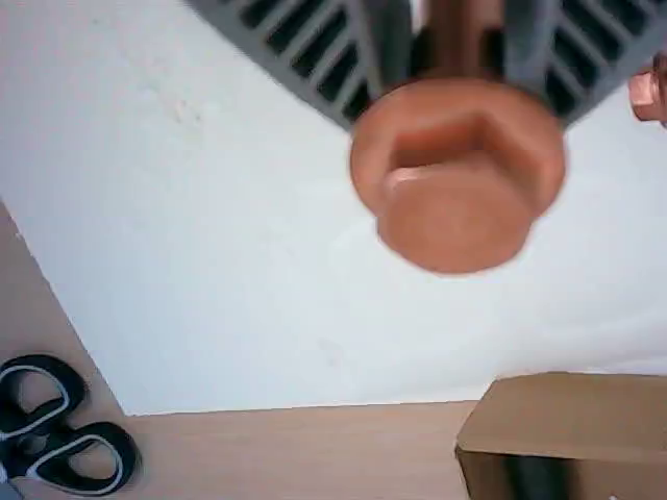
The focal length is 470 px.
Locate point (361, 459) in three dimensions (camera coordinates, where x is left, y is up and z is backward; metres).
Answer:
(-0.016, -0.117, -0.264)

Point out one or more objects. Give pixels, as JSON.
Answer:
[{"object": "bolt", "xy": [459, 172]}]

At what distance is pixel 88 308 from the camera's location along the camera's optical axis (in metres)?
0.264

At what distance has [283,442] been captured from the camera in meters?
0.263

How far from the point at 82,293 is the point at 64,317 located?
17 mm

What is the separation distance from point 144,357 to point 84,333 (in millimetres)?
35

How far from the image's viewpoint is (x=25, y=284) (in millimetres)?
262

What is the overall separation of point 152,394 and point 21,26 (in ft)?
0.684

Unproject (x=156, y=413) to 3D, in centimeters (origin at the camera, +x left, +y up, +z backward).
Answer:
(9.9, -9.2, -26.7)

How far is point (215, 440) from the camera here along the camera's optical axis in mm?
262

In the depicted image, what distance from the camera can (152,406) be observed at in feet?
0.873

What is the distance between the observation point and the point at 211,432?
0.859 feet

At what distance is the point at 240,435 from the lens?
26.2 cm

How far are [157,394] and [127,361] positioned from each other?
2.5 cm

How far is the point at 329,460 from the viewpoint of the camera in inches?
10.40
